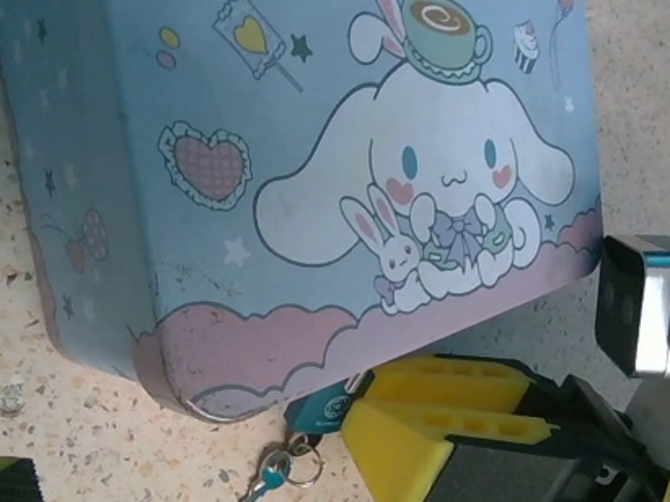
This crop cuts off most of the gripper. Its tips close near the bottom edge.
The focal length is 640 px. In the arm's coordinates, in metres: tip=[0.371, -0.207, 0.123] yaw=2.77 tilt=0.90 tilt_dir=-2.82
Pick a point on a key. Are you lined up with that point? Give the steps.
Key: pixel (255, 496)
Spot straight below the gripper: (67, 397)
Error right in the picture ~ 0.062 m
Error up in the picture ~ -0.040 m
Picture right, in the arm's axes = (cos(yaw), sin(yaw)) = (cos(2.77), sin(2.77)) = (-0.932, 0.363)
Picture up, in the arm's axes = (-sin(yaw), cos(yaw)) = (-0.363, -0.932)
Move = error right * picture right + error up * picture up = 0.062 * (-0.932, 0.363) + (-0.040) * (-0.363, -0.932) = (-0.043, 0.060) m
New position = tip + move = (0.371, -0.207) + (-0.043, 0.060) = (0.328, -0.147) m
Distance to move = sqrt((-0.043)**2 + 0.060**2) = 0.074 m
Lined up (within 0.02 m)? 0.074 >= 0.02, so no
